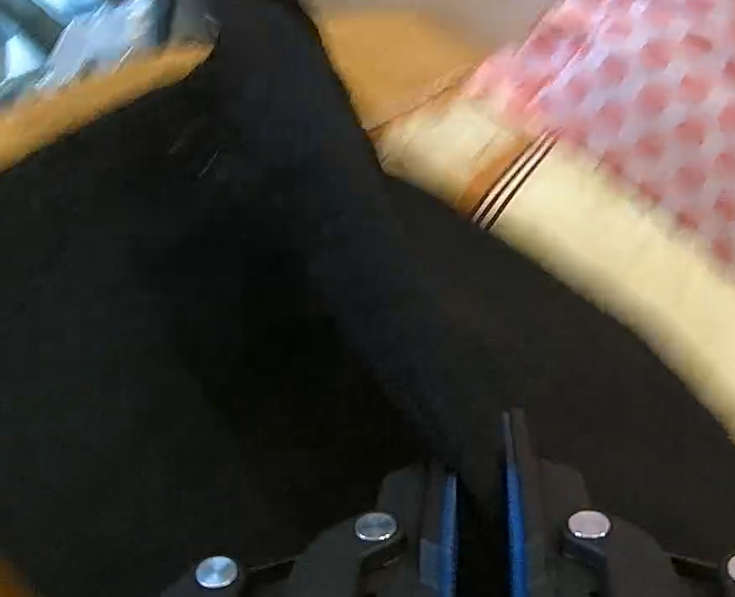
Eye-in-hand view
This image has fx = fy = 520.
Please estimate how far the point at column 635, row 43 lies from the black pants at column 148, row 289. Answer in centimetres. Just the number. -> 42.3
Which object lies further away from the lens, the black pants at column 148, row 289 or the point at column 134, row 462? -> black pants at column 148, row 289
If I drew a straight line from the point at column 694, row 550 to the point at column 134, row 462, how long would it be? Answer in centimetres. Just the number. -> 20.9
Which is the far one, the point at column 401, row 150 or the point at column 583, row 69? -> point at column 583, row 69
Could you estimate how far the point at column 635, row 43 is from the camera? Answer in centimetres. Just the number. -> 36.6
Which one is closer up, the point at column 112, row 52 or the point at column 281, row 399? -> point at column 281, row 399
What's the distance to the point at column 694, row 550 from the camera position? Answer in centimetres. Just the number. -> 16.1
